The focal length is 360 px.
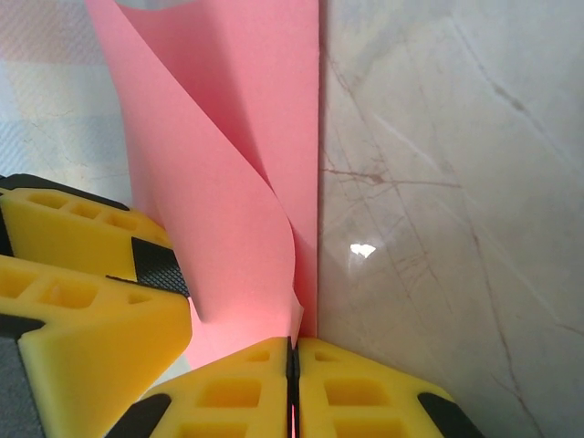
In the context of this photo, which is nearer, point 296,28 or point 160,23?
point 296,28

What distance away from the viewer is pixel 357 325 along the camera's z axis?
7.8 centimetres

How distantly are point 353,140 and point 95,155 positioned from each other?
0.140 metres

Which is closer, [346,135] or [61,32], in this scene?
[346,135]

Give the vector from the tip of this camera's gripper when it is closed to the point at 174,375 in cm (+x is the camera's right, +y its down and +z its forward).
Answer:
(-5.4, 3.8, 7.4)

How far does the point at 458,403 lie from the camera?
65 millimetres

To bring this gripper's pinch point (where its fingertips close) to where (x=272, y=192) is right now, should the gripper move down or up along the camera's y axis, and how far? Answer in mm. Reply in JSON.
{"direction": "up", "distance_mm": 41}

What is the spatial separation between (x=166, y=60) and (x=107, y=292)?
6.3 cm

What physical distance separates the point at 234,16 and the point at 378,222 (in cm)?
5.3

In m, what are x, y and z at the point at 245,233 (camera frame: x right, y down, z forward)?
(-0.011, 0.003, 0.092)

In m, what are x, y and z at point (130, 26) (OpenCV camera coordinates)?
(-0.047, -0.058, 0.106)

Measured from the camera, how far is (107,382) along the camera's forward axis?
0.079m

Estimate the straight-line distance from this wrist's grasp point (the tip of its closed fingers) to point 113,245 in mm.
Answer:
68

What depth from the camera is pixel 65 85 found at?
0.166m

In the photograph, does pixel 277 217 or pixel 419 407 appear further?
pixel 277 217

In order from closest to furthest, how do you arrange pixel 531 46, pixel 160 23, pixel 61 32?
pixel 531 46, pixel 160 23, pixel 61 32

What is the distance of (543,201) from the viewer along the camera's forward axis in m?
0.048

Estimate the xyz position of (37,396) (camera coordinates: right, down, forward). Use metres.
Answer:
(-0.049, 0.034, 0.069)

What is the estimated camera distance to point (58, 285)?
0.082 metres

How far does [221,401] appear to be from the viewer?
0.070 metres

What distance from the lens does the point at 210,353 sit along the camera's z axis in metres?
0.127

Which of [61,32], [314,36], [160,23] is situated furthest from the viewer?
[61,32]

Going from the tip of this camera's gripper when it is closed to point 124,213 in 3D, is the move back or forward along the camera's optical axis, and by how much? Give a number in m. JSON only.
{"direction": "forward", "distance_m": 0.036}

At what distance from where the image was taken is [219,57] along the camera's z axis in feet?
0.270

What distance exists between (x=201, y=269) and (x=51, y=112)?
15.0 cm

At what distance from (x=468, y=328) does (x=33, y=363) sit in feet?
0.259

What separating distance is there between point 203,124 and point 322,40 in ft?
0.130
